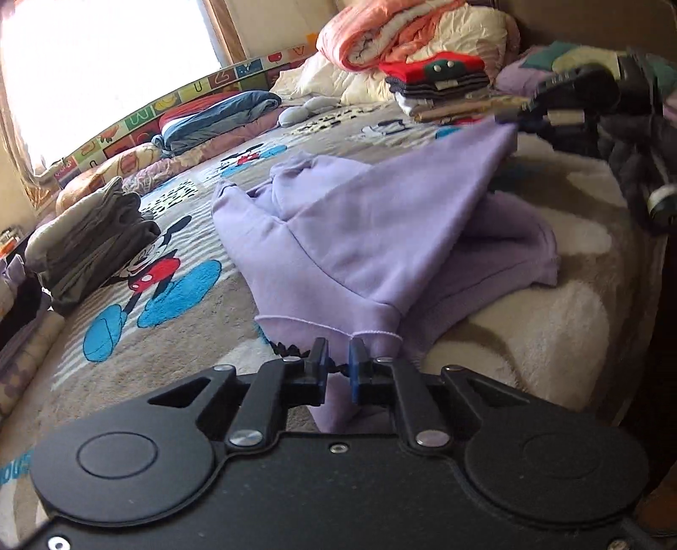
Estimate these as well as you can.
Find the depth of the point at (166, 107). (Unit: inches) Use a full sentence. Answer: The point at (166, 107) sits 52.3 inches from the camera.
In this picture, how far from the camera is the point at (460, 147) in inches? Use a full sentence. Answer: Looking through the camera, the point at (460, 147) is about 10.1 inches away.
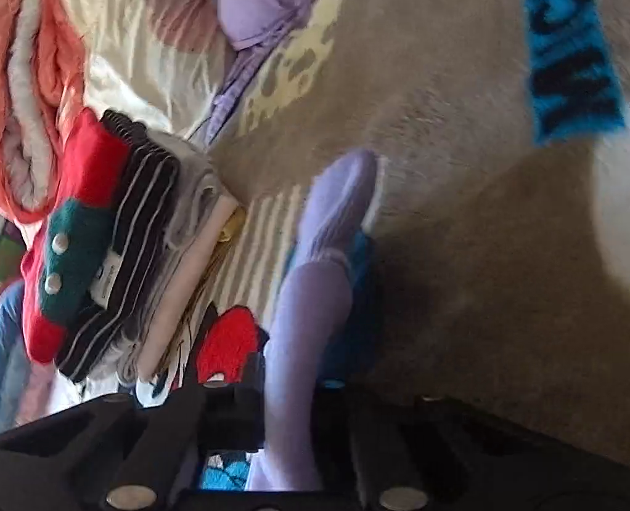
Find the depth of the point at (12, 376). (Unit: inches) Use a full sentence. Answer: The point at (12, 376) sits 38.8 inches from the camera.
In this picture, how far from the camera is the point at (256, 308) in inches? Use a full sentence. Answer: Looking through the camera, the point at (256, 308) is about 10.1 inches away.
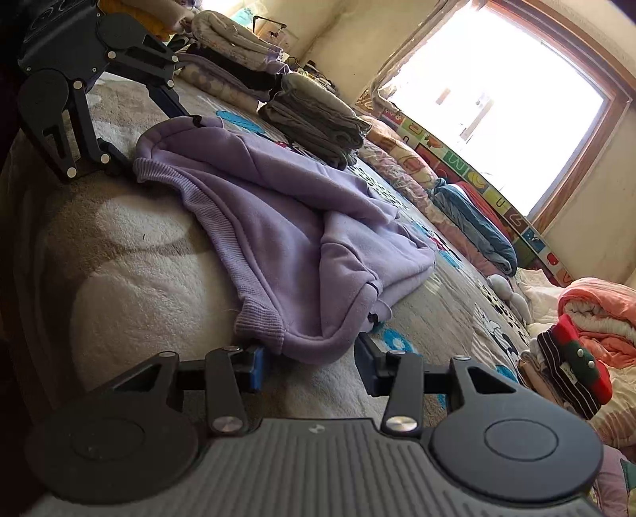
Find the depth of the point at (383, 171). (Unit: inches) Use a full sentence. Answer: The point at (383, 171) sits 52.7 inches from the camera.
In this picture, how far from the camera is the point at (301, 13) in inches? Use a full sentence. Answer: Looking through the camera, the point at (301, 13) is about 63.6 inches away.
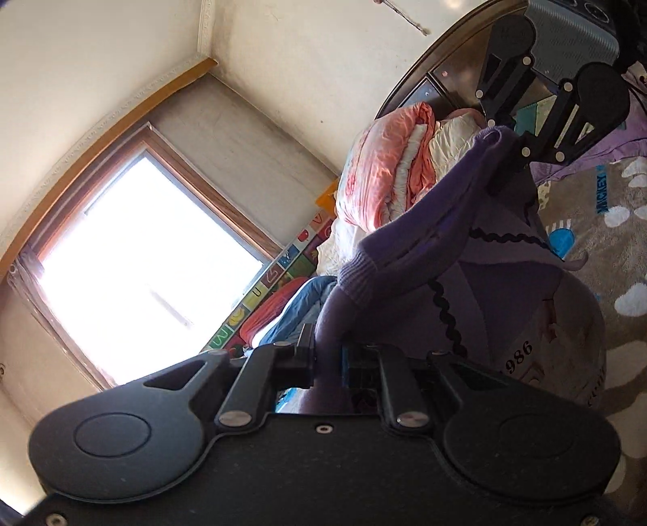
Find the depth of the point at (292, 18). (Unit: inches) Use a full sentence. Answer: The point at (292, 18) sits 49.1 inches from the camera.
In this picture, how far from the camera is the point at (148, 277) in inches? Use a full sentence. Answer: Looking through the camera, the point at (148, 277) is about 67.0 inches away.
